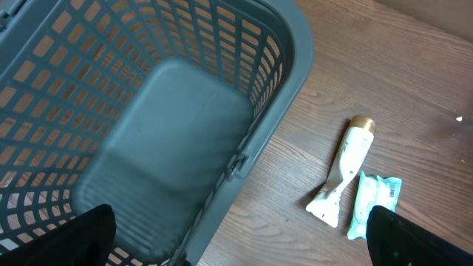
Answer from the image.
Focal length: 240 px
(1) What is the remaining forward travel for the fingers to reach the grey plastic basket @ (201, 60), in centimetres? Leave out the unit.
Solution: 39.8
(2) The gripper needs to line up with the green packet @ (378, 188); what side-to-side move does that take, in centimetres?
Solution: 25.7 right
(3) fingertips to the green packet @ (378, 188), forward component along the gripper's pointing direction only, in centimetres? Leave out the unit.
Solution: 27.7
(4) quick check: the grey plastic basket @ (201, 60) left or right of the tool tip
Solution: left
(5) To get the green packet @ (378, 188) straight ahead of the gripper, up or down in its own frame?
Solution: down
